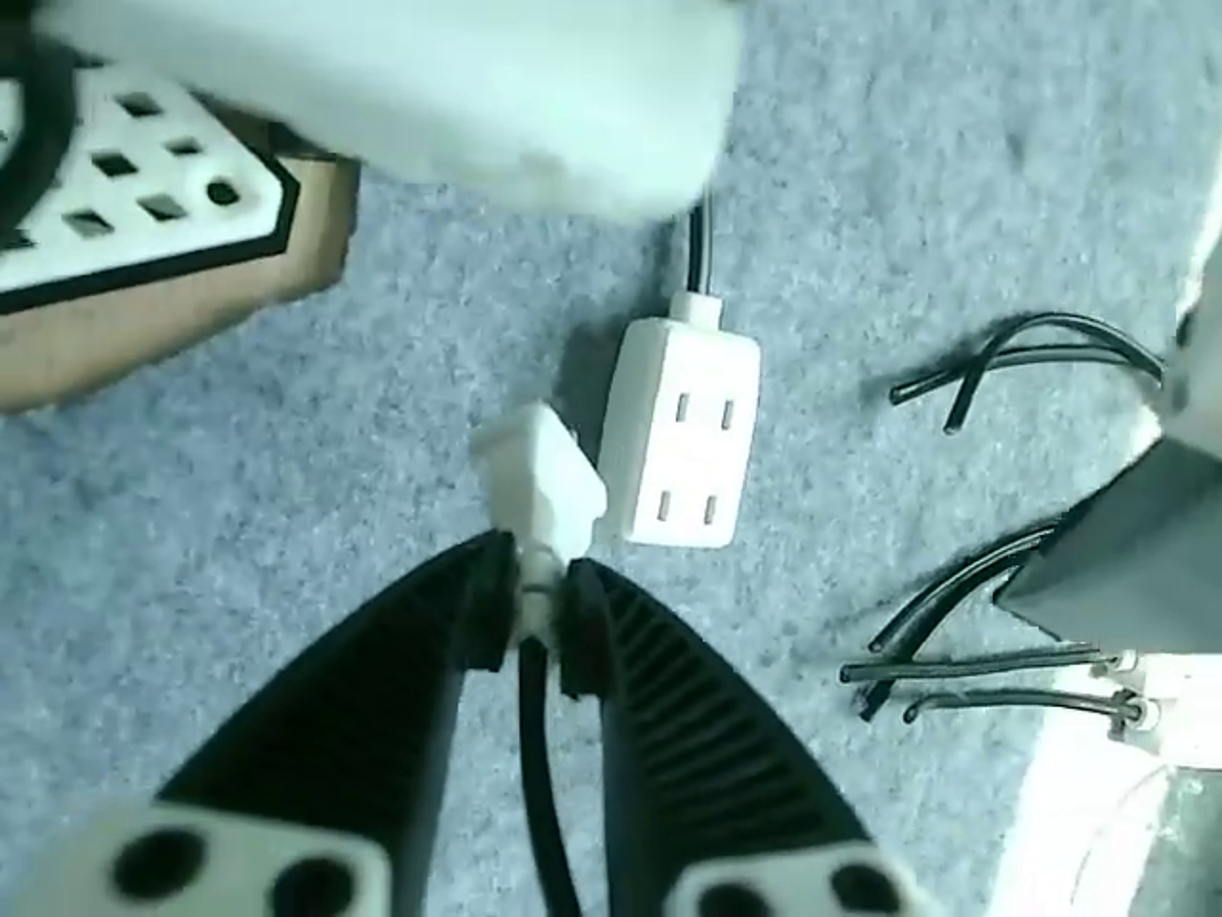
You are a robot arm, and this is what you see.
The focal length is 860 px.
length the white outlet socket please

51 mm.

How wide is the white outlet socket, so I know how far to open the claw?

32 mm.

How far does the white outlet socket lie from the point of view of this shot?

179 mm.

